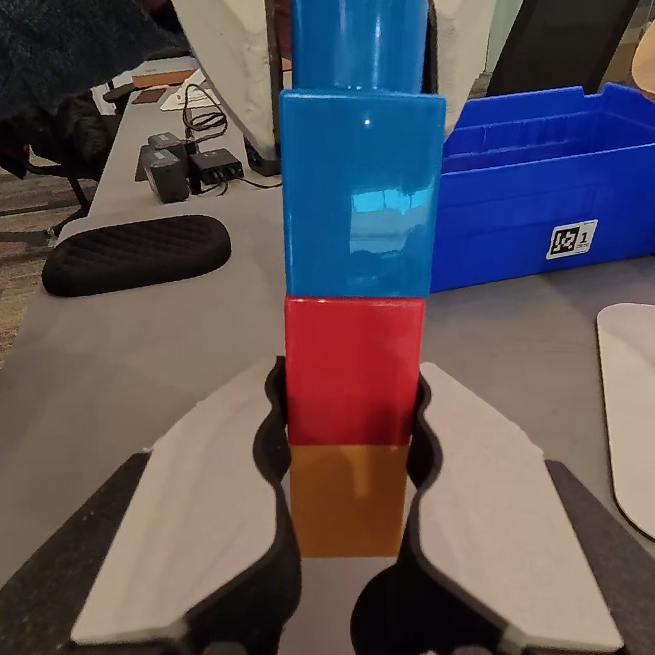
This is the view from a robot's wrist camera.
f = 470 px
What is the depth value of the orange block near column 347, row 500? The orange block near column 347, row 500 appears at a camera distance of 11.8cm.
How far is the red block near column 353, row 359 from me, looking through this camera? From the lens, the red block near column 353, row 359 is about 10.8cm away.
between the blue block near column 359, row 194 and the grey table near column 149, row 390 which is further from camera Between the blue block near column 359, row 194 and the grey table near column 149, row 390, the object deeper in the scene is the grey table.
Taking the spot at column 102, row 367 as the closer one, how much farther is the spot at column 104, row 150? How much farther the spot at column 104, row 150 is than the spot at column 102, row 367 from the camera: 156.6cm.
